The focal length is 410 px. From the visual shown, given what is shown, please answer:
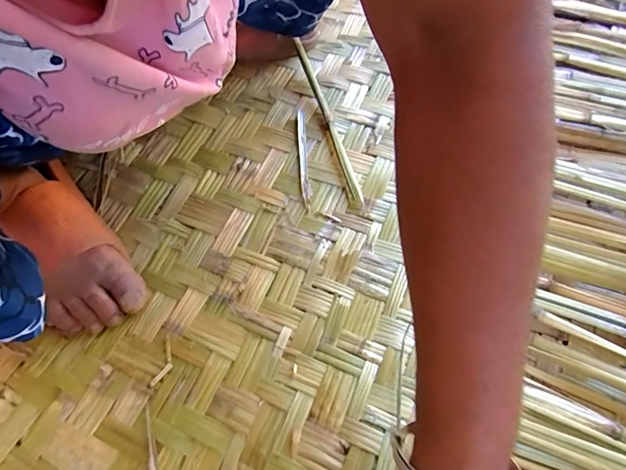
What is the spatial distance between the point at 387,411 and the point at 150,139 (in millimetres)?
382

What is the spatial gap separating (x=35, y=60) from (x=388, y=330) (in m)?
0.299

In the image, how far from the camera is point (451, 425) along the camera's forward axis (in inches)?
7.11

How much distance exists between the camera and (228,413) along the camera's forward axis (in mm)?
323

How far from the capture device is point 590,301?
34.8 cm

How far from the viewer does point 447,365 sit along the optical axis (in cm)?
18.3

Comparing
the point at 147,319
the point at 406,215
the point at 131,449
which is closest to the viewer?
the point at 406,215

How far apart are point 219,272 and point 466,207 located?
269mm

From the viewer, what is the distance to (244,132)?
47.8cm

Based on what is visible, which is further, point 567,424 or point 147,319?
point 147,319

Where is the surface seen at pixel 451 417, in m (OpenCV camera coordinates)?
(0.061, 0.081, 0.181)

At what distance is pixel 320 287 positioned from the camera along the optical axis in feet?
1.233

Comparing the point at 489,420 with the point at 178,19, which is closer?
the point at 489,420

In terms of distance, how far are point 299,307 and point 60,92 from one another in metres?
0.244

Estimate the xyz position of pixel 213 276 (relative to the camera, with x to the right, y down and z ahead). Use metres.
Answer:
(-0.094, 0.040, 0.389)

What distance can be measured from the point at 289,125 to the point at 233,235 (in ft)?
0.501

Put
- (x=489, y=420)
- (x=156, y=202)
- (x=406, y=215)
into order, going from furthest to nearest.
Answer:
(x=156, y=202)
(x=406, y=215)
(x=489, y=420)

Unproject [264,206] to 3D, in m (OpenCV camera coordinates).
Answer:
(-0.050, -0.030, 0.424)

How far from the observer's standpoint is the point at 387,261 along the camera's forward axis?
0.383 m

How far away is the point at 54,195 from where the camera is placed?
377 mm

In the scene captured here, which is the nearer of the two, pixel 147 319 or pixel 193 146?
pixel 147 319

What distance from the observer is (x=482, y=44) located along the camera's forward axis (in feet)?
0.526

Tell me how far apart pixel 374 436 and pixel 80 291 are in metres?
0.275
